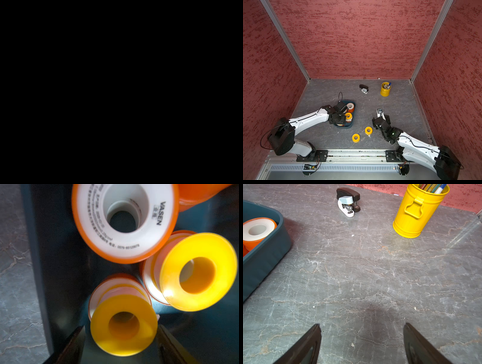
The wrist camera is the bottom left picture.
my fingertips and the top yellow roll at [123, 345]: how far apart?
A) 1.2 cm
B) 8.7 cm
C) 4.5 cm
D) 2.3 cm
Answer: A
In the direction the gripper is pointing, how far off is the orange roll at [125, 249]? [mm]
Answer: 8 mm
